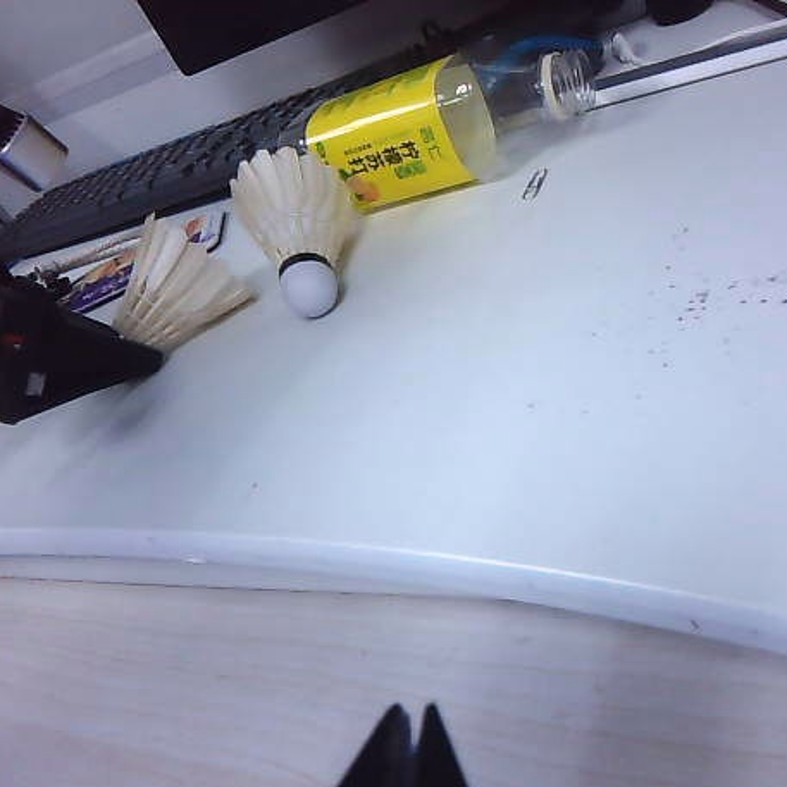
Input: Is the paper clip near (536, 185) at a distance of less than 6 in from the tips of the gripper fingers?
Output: No.
